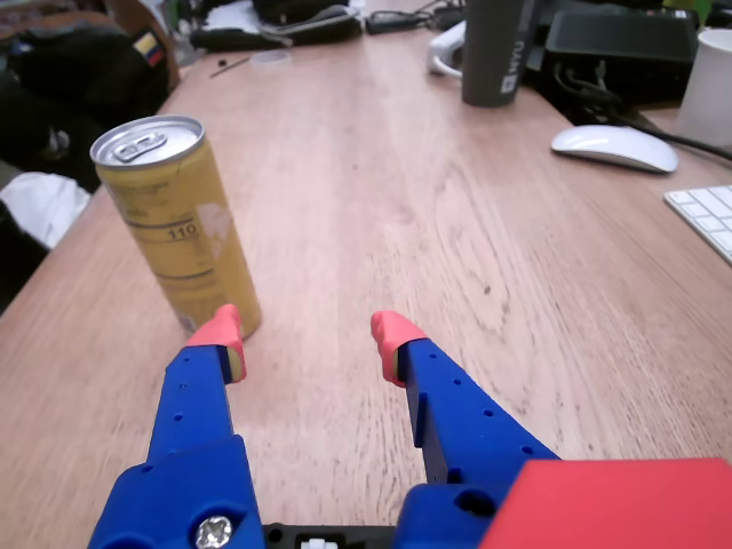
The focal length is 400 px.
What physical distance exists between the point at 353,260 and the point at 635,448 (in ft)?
0.659

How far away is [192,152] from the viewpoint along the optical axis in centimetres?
17.6

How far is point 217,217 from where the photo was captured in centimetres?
20.2

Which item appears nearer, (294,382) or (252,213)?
(294,382)

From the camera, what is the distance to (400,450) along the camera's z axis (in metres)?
0.201

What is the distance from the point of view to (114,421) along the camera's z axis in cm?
22.5

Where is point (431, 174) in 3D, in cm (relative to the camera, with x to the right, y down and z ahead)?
(9.4, -12.1, 38.1)

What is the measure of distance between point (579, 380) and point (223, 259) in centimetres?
20.6

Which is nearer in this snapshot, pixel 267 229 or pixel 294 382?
pixel 294 382

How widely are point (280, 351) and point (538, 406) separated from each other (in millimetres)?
149

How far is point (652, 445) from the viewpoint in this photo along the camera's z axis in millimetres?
191

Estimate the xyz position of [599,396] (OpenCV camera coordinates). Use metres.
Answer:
(0.141, 0.051, 0.212)

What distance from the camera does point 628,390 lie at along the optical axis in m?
0.212

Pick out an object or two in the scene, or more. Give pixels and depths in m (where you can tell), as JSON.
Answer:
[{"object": "dark tumbler", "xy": [500, 52]}, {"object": "yellow can", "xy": [177, 223], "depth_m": 0.190}]

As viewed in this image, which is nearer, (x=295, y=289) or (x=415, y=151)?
(x=295, y=289)

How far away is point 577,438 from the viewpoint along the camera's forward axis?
0.197m

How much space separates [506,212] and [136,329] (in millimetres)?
298

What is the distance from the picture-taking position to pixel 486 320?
25.3 cm
